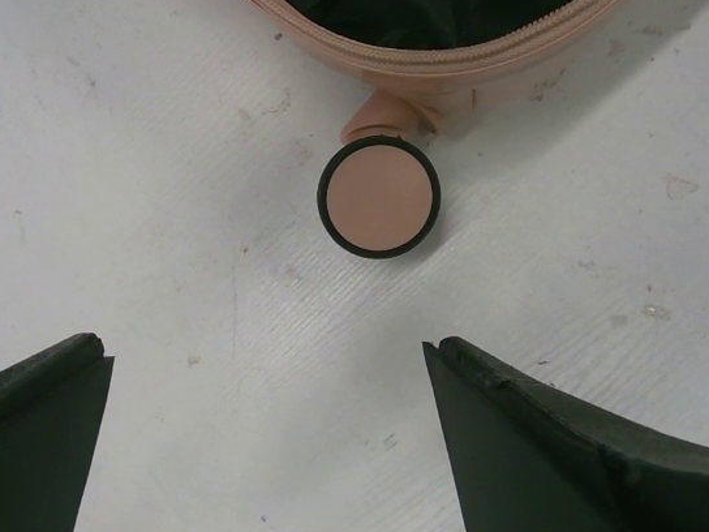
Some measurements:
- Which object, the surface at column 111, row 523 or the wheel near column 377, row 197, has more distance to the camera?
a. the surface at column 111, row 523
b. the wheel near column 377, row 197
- a.
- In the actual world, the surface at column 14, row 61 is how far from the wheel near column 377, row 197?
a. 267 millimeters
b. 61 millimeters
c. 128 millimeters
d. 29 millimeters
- a.
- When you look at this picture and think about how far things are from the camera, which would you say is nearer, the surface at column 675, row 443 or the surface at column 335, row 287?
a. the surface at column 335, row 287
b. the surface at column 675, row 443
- b.
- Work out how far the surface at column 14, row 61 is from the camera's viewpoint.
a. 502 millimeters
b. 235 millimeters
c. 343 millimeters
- c.
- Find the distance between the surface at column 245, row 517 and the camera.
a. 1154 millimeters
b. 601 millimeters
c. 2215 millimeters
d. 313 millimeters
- d.
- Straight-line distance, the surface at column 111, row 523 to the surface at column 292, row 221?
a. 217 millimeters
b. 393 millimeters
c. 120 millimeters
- a.
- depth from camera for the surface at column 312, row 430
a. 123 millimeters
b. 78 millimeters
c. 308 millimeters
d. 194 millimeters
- c.
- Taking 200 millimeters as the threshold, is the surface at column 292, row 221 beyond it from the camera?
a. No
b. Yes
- b.
